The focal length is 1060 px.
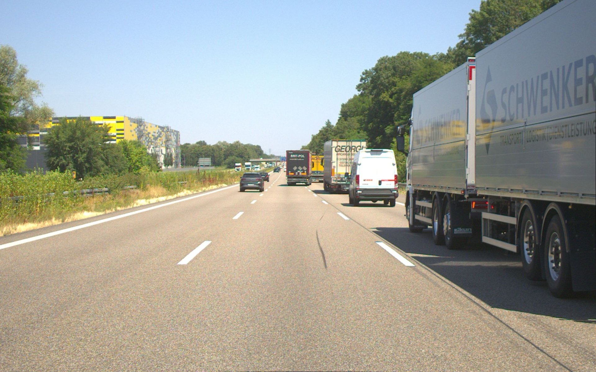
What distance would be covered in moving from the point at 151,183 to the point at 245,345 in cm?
4955

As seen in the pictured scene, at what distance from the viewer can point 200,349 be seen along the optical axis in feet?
30.2

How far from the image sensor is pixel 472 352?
359 inches

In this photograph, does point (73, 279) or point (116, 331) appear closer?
point (116, 331)

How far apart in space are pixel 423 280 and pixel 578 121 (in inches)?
154

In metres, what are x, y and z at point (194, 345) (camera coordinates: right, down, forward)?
(-0.90, 1.44, 9.44)

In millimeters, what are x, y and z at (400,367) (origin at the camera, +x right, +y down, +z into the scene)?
(824, 1452, 8362)

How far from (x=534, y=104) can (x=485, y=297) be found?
2731 millimetres

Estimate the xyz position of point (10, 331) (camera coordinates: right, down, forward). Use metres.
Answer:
(-2.71, 1.41, 10.09)

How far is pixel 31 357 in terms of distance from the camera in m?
8.62

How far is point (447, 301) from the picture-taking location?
502 inches

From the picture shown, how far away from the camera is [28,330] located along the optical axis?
1019 centimetres

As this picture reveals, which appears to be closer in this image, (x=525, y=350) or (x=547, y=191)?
(x=525, y=350)

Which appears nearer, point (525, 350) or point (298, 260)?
point (525, 350)

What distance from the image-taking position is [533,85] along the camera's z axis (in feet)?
47.4

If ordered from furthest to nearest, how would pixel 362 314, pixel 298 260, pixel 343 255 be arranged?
pixel 343 255 → pixel 298 260 → pixel 362 314

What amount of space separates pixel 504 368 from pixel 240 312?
12.6 ft

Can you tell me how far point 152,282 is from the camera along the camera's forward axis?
14716 mm

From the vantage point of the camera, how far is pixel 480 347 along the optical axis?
9.35 meters

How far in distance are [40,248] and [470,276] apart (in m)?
9.13

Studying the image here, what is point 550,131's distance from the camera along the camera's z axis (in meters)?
13.4

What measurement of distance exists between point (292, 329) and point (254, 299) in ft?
8.29

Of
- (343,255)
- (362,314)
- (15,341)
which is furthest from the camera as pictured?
(343,255)
